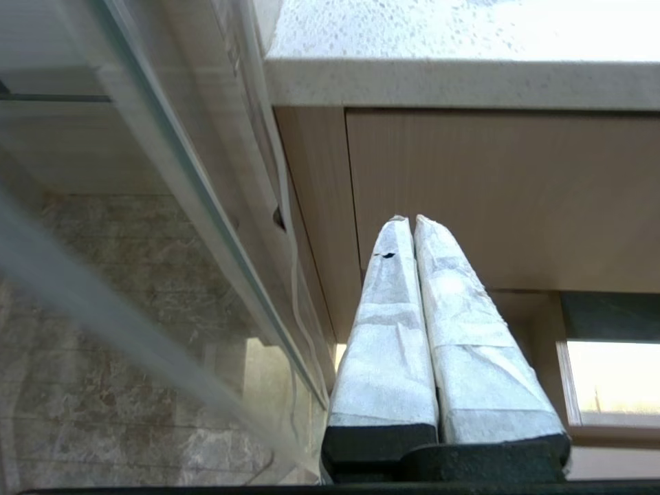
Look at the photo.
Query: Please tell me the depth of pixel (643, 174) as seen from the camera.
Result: 37.8 centimetres
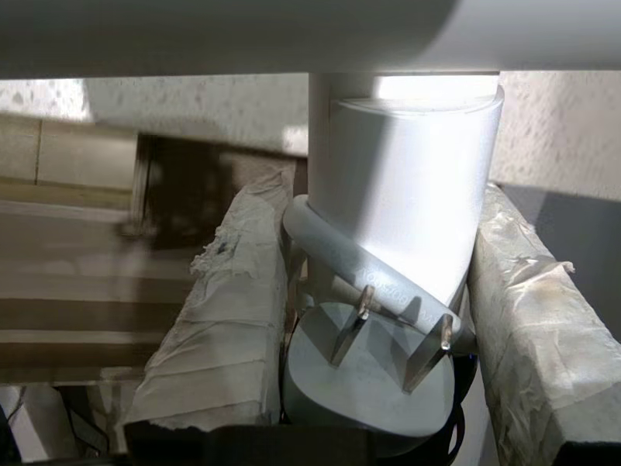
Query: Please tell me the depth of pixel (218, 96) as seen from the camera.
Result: 27.0 centimetres
